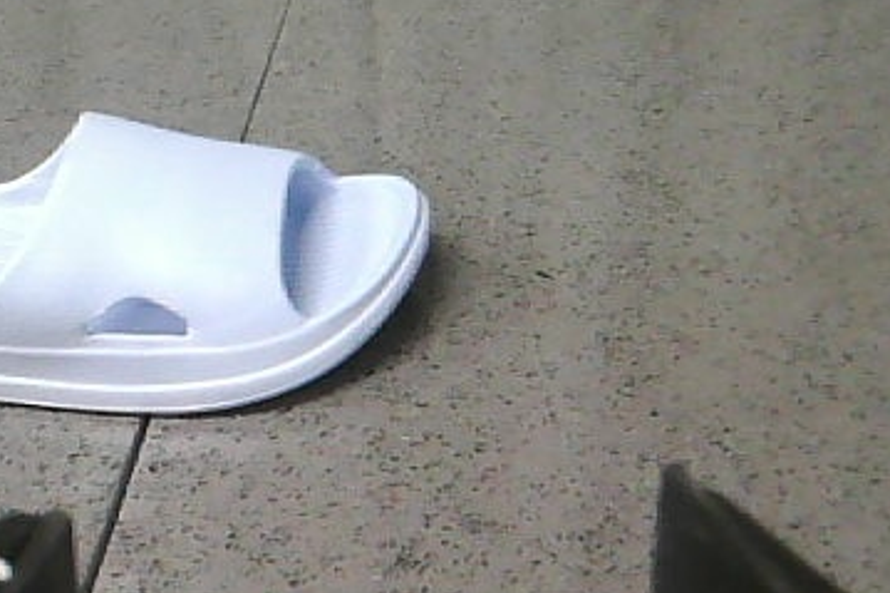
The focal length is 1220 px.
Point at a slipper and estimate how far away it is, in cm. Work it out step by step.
Location: (162, 269)
Opposite edges: (59, 405), (84, 115)
Size in the image = √((84 − 59)² + (405 − 115)²) = 291 px
Real size ≈ 9.6 cm
Distance = focal length × real size ÷ size in the image = 1220 × 9.6 ÷ 291 = 40.2 cm
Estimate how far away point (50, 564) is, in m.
0.106
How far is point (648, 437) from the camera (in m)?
0.361
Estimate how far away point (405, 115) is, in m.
0.519
